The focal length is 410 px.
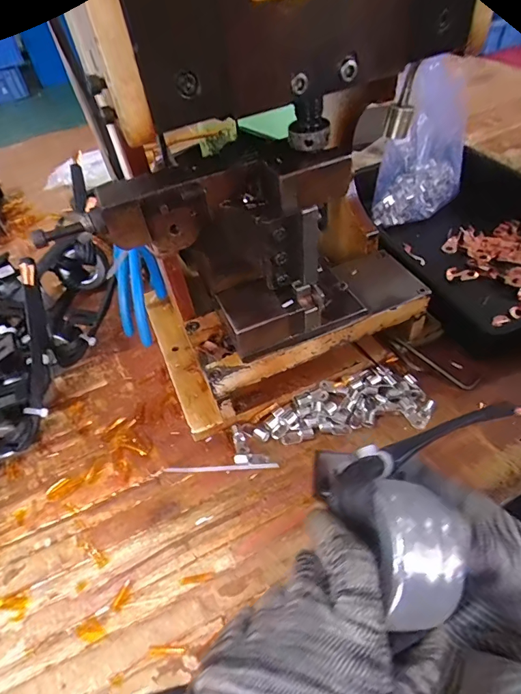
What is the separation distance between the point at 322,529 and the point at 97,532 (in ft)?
0.876

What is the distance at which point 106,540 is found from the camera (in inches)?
14.48

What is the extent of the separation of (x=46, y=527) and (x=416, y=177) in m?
0.660

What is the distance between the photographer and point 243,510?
0.371 metres

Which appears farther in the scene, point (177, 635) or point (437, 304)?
point (437, 304)

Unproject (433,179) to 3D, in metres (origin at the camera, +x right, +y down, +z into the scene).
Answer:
(0.271, -0.261, 0.646)

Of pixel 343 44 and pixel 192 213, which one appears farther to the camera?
pixel 192 213

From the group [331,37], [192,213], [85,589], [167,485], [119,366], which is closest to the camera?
[331,37]

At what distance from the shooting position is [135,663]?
0.305 metres

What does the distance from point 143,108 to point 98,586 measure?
357 mm

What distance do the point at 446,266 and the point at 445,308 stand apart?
0.454 feet

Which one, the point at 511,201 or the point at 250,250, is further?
the point at 511,201

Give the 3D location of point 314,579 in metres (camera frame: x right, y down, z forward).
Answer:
(0.024, 0.104, 0.184)

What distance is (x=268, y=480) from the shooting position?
39.0 cm

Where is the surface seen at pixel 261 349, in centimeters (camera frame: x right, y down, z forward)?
(0.1, 0.3, 37.4)

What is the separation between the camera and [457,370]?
0.442m

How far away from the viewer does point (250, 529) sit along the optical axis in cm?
36.1

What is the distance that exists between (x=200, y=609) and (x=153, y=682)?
2.10 inches

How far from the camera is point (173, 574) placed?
0.345 meters

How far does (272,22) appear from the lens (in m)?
0.219

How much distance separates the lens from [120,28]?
0.633 feet

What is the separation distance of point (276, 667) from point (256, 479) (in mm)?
234

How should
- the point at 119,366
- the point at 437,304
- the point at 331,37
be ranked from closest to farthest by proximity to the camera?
the point at 331,37 → the point at 437,304 → the point at 119,366
